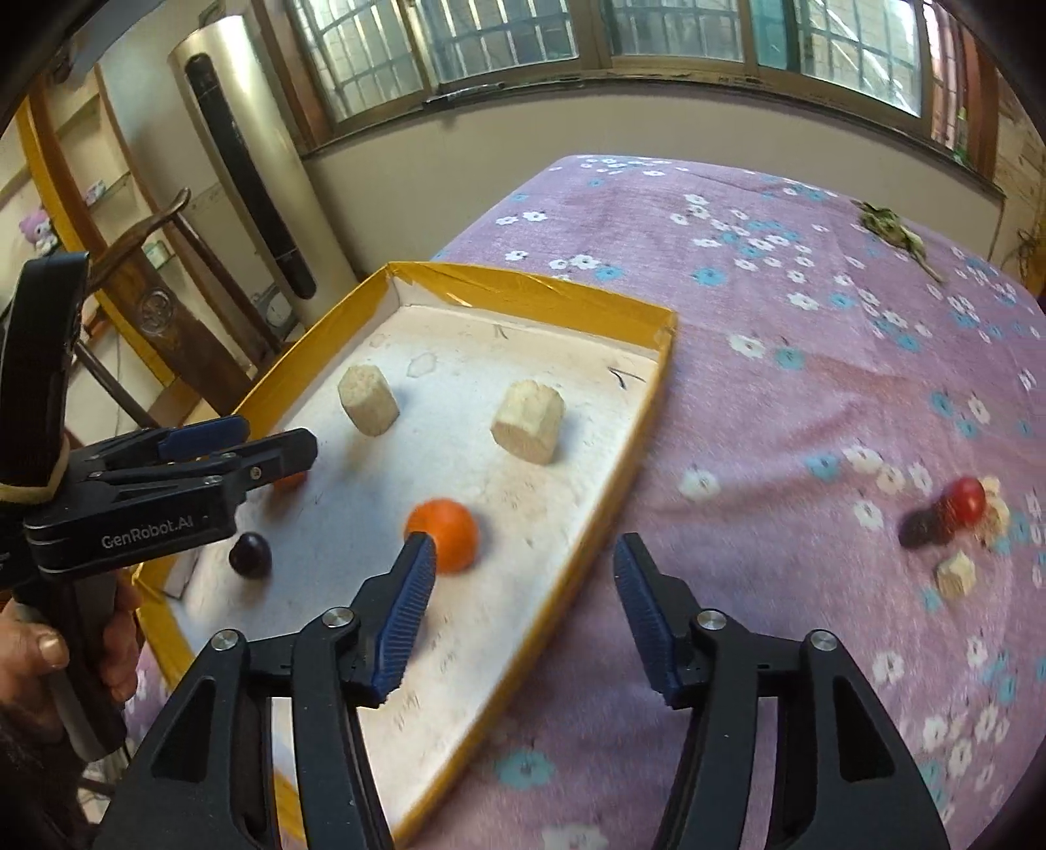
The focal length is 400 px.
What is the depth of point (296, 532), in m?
0.206
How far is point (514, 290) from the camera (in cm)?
25.7
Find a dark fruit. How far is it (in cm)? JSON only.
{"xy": [248, 556], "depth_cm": 18.0}
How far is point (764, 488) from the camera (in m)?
0.172
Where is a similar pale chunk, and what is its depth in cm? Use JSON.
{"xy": [524, 429], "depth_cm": 18.0}
